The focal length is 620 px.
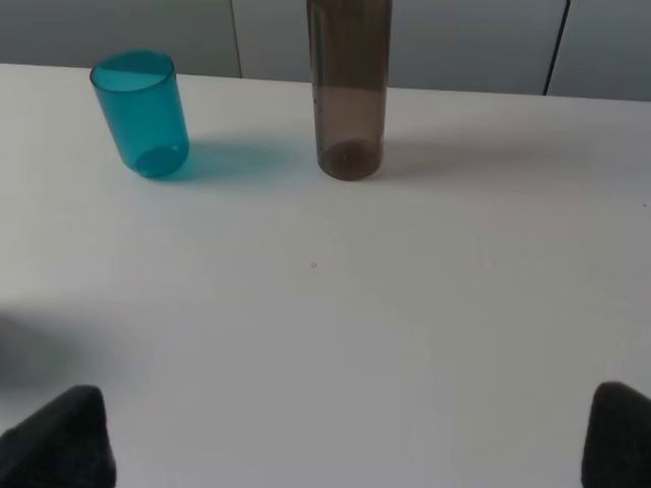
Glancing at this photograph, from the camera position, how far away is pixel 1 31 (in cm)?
82.9

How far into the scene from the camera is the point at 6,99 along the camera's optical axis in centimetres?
65.5

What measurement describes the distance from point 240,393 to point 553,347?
8.66 inches

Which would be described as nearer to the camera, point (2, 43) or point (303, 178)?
point (303, 178)

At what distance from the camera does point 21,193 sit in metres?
0.555

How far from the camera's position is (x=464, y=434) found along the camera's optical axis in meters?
0.394

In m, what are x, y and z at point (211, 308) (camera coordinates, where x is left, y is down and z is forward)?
(0.087, 0.047, 0.464)

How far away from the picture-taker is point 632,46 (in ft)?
2.443

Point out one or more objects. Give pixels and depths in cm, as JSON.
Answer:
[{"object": "teal cup", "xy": [140, 113], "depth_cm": 52.0}]

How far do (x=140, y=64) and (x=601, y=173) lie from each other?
1.406ft

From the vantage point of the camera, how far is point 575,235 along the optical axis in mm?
515

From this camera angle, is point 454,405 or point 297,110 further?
point 297,110

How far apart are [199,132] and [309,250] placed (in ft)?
0.647

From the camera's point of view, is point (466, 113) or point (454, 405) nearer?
point (454, 405)

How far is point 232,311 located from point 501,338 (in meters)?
0.197

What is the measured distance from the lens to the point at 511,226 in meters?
0.522

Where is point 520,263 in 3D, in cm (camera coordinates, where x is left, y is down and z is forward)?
(-15.3, 1.5, 49.3)

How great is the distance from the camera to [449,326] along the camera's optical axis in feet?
1.479
